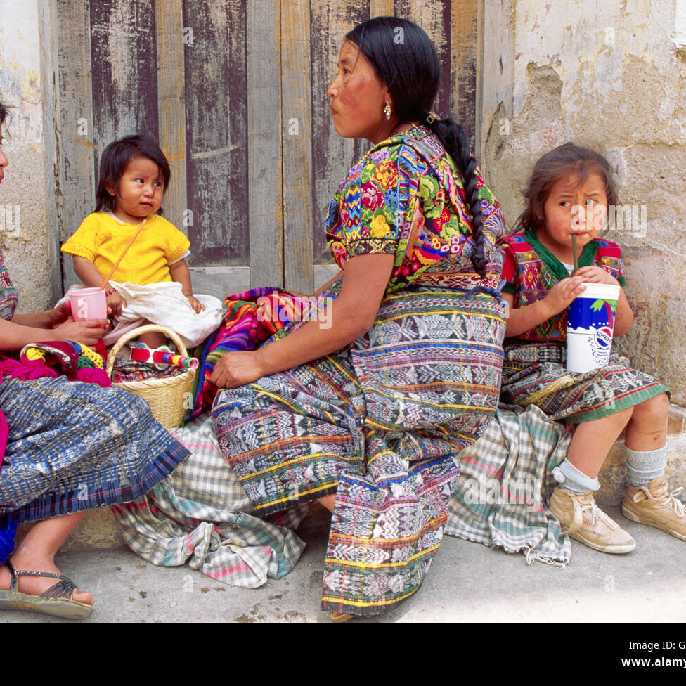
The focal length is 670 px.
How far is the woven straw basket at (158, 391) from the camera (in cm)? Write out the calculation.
Edge pixels: (110, 350), (185, 416)
Physical size ≈ 33.7 cm
Size in pixels = √((185 - 110)² + (416 - 350)²) = 100 px
Depth = focal length · physical size / size in pixels = 670 · 33.7 / 100 = 225.8 cm
